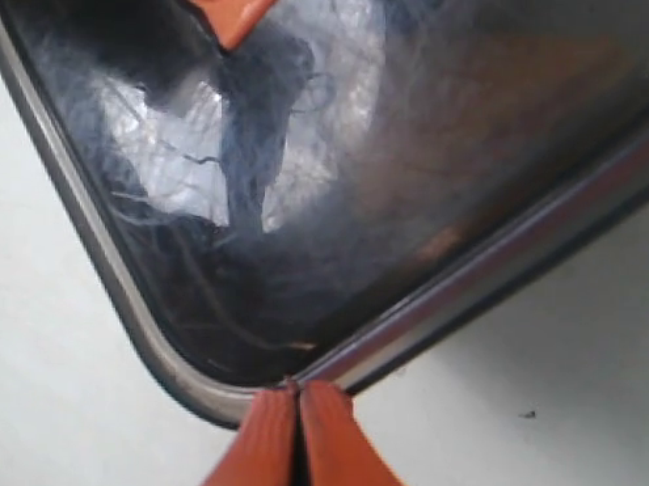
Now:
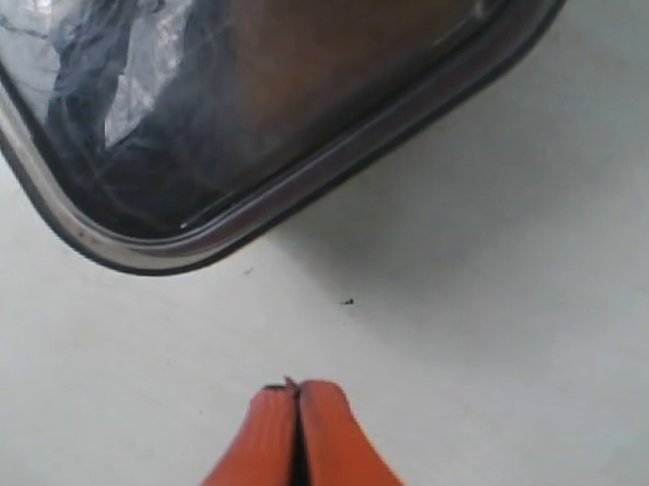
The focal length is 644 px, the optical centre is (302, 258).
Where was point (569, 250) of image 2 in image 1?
out of view
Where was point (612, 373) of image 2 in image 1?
out of view
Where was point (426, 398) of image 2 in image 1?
out of view
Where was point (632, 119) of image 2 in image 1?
out of view
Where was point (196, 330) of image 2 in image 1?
hidden
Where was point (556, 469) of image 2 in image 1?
out of view
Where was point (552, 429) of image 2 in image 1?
out of view
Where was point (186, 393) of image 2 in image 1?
out of view
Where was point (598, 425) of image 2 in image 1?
out of view
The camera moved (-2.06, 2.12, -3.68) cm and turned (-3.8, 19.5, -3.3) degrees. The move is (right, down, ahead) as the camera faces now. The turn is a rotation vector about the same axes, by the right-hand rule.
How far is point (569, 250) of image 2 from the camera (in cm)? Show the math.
Same point in image 1: out of view, so can't triangulate
Depth: about 20.9 cm
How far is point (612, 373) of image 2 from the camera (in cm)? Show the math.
Same point in image 1: out of view, so can't triangulate
Depth: about 21.0 cm
